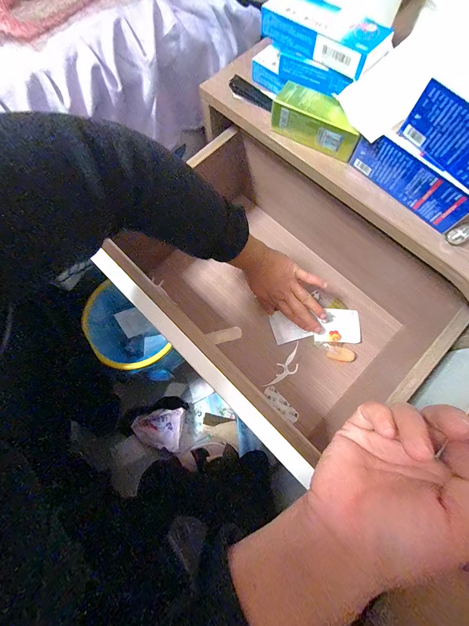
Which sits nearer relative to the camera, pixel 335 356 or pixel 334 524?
pixel 334 524

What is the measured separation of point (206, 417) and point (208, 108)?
26.01 inches

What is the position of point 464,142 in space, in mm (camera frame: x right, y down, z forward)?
(202, -149, 230)

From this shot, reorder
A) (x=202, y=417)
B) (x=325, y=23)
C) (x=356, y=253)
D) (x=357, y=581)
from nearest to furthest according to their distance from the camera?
1. (x=357, y=581)
2. (x=325, y=23)
3. (x=356, y=253)
4. (x=202, y=417)

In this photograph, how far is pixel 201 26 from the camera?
1.185 feet

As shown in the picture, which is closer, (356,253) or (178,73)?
(178,73)

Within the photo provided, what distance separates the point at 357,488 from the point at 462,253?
275 mm

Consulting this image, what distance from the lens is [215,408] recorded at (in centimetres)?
70.6

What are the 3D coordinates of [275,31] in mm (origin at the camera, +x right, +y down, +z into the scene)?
(48, -328, 306)

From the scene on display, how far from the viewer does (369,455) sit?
18.4 centimetres

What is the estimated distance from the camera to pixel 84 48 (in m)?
0.31

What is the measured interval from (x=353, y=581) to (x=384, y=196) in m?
0.35

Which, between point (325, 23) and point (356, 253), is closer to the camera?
point (325, 23)

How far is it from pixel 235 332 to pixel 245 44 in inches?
17.73

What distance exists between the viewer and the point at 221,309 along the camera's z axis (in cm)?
50.4

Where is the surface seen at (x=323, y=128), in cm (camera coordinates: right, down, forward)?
(10.3, -21.4, 30.5)

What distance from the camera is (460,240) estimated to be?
282 millimetres

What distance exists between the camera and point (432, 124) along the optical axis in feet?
0.79

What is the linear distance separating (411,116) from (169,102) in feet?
1.06

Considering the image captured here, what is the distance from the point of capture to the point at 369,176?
0.31 metres

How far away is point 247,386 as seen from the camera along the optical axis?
13.24 inches

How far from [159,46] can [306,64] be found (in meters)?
0.19

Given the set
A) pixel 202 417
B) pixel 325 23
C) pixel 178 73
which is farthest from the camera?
pixel 202 417
